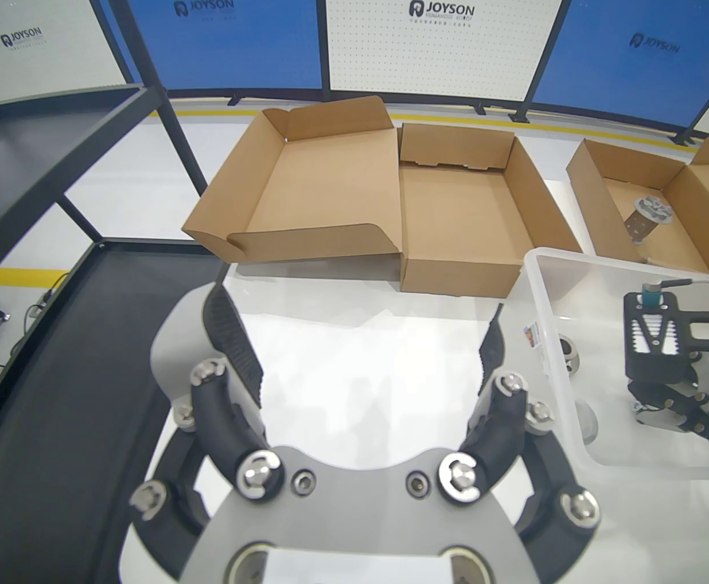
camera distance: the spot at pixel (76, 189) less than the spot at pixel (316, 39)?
yes
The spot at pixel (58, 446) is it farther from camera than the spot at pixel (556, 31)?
no
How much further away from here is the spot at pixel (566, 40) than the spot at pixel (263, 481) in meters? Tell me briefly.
Depth difference is 1.40 metres.
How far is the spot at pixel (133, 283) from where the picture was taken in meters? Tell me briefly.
0.58 metres.
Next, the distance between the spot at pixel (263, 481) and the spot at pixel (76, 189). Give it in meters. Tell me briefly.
Somewhere around 1.96 metres.
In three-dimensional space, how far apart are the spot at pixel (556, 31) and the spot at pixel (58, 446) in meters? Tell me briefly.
Approximately 2.62 metres.
